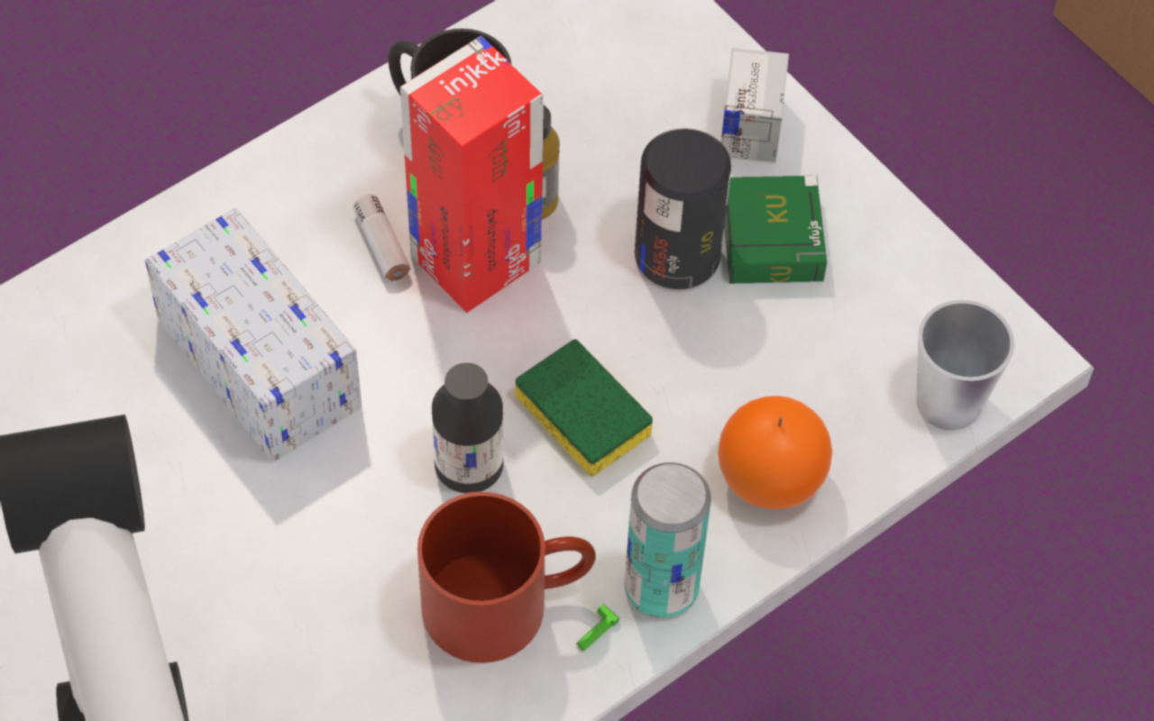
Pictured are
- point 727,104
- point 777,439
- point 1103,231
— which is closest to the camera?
point 777,439

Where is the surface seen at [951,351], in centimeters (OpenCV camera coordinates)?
(27.5, -0.6, 184.2)

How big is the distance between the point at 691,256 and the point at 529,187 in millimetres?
137

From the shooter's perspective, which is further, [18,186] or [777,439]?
[18,186]

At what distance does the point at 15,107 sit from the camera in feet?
10.293

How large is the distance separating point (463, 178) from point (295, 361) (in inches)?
6.95

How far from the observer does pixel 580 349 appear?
1.845 m

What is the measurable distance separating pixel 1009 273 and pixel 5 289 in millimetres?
1488

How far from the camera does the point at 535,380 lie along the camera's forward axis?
1829 millimetres

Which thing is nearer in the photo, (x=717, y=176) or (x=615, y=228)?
(x=717, y=176)

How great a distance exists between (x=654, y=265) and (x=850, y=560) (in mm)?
1012

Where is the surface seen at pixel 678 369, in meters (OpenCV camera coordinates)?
(0.076, 0.006, 1.866)

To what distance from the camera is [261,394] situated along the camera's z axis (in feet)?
5.752

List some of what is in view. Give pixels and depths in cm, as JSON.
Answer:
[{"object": "can", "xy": [666, 539], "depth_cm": 165.3}, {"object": "box", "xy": [754, 104], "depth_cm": 192.8}]

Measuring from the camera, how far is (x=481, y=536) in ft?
5.752

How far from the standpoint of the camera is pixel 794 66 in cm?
319.8

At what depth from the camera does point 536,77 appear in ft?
6.601

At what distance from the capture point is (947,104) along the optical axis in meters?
3.171
